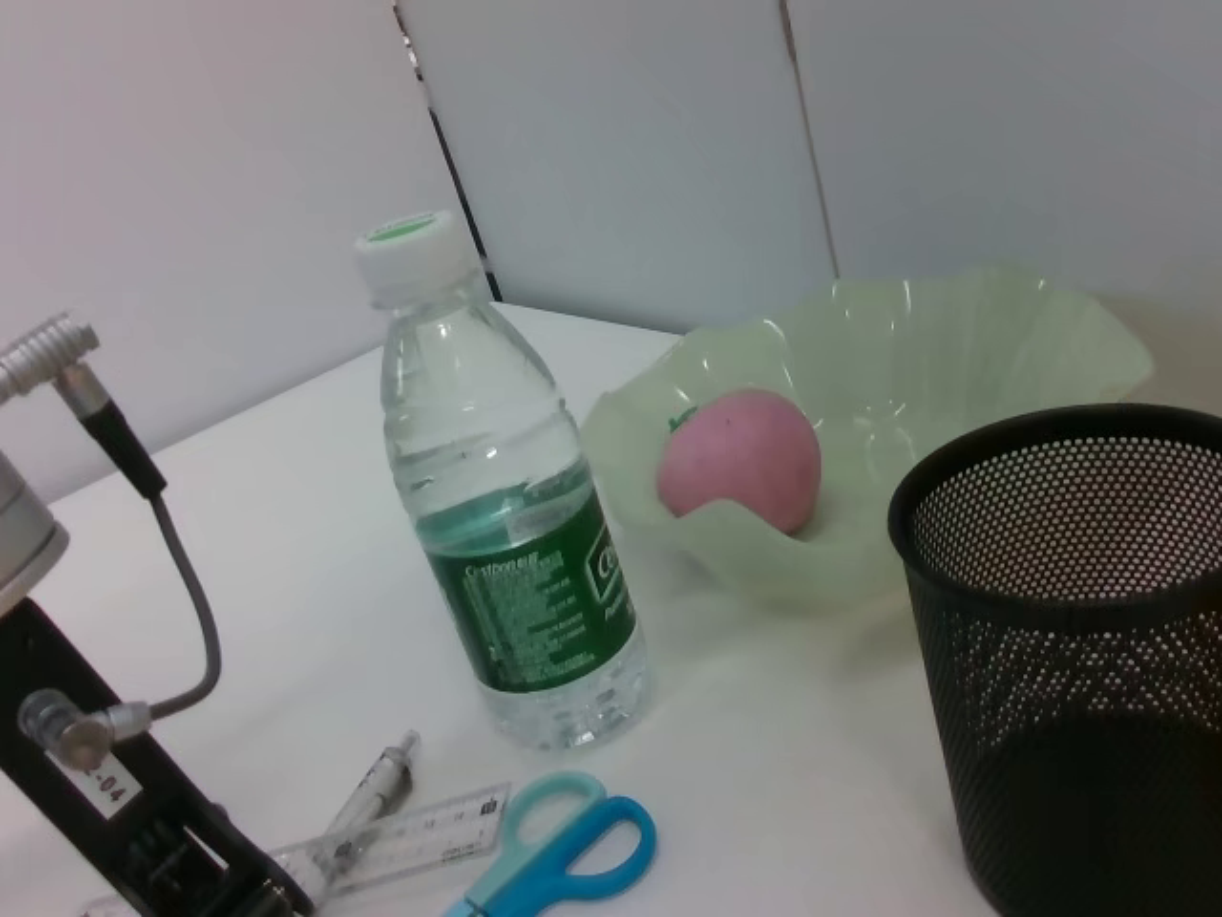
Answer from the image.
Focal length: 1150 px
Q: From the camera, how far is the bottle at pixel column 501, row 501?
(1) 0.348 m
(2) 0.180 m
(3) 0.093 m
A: 1
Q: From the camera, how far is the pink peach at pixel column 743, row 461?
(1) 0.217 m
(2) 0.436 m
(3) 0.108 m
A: 2
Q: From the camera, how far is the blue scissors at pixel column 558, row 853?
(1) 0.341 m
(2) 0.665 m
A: 1
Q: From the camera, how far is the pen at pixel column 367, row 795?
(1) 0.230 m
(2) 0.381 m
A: 2
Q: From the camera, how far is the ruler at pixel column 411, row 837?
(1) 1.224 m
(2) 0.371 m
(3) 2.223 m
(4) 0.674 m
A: 2
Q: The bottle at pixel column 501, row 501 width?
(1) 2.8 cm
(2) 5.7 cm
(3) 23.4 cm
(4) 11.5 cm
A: 2
